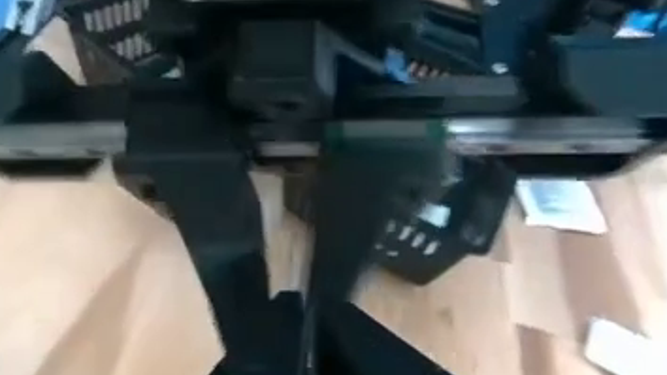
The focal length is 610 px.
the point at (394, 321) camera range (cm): 31
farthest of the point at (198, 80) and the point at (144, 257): point at (144, 257)
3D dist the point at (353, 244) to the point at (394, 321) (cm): 18
